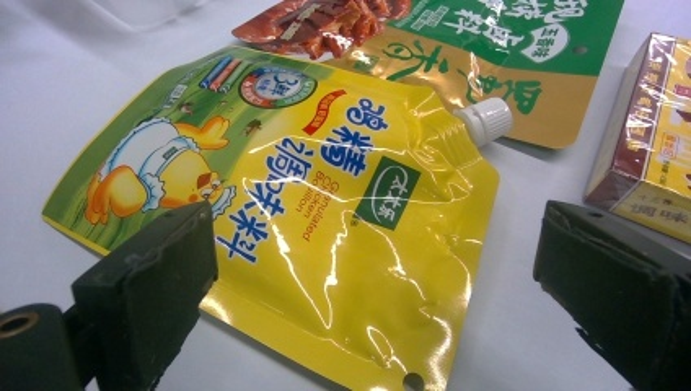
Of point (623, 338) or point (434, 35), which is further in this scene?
point (434, 35)

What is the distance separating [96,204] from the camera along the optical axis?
0.539 feet

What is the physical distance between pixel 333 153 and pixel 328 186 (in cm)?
1.7

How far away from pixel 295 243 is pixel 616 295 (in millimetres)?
102

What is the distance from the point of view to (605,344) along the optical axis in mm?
72

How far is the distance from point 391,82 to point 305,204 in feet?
0.30

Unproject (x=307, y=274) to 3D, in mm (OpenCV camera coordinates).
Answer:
(-14, 30, 135)

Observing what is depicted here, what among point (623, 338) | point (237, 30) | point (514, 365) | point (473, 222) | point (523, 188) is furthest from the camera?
point (237, 30)

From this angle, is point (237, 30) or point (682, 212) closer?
point (682, 212)

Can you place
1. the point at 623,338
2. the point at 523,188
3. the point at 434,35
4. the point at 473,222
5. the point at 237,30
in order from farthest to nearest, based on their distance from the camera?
the point at 237,30
the point at 434,35
the point at 523,188
the point at 473,222
the point at 623,338

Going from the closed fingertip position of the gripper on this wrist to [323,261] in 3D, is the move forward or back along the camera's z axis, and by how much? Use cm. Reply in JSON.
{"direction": "forward", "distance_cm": 2.4}

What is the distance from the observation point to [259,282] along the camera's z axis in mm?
137

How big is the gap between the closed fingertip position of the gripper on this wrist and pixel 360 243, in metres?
0.03

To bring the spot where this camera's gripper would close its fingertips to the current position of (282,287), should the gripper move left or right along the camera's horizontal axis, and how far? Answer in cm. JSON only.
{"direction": "left", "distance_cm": 3.2}

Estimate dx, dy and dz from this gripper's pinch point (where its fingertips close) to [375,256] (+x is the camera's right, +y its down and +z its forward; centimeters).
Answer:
(0.3, 1.7, 2.4)

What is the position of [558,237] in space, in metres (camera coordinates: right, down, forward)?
(0.050, 0.010, 0.083)

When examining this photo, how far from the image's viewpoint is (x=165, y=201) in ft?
0.51

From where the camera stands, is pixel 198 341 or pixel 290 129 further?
pixel 290 129

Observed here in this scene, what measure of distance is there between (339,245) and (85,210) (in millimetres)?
123

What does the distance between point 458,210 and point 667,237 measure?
94 millimetres

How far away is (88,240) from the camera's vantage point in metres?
0.16

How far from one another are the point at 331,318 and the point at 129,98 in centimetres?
20.2

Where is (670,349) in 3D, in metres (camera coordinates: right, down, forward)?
(0.054, 0.026, 0.059)

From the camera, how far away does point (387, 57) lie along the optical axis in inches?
8.86

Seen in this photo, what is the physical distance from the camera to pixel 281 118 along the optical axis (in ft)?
0.57

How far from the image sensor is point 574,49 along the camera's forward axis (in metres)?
0.21

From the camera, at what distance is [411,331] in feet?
0.41
